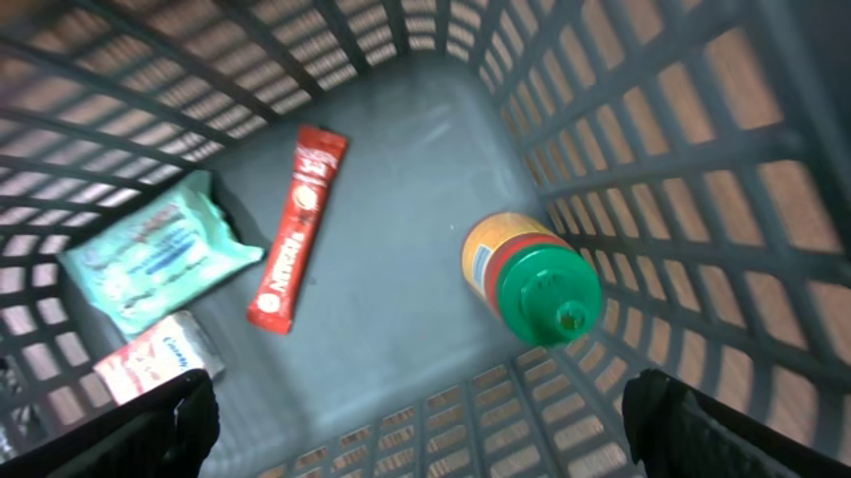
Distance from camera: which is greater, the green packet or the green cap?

The green packet.

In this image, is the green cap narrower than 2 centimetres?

No.

